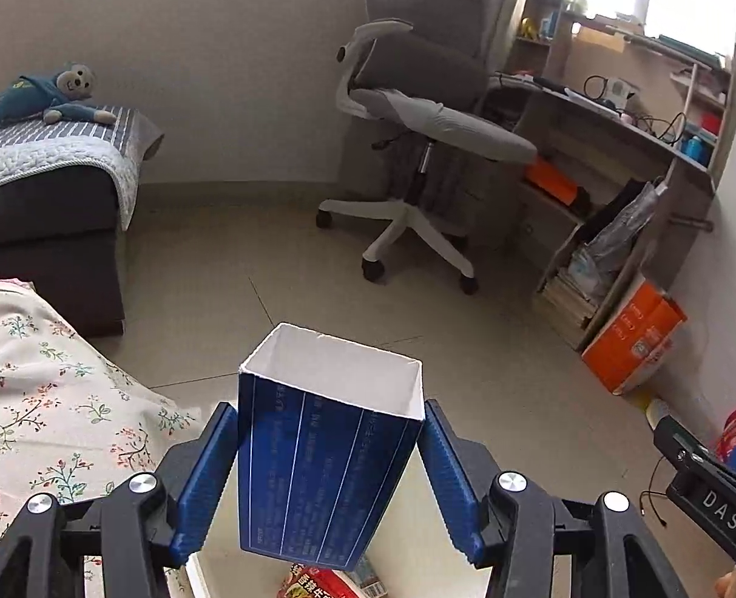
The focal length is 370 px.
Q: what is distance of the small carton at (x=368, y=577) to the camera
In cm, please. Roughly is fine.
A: 37 cm
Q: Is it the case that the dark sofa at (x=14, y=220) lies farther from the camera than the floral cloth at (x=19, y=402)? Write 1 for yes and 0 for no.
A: 1
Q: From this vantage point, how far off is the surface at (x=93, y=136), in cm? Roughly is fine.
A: 45 cm
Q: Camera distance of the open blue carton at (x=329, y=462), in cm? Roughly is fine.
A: 11 cm
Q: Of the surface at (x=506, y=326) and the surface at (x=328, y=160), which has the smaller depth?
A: the surface at (x=506, y=326)
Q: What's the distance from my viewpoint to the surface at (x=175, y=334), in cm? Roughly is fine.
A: 68 cm
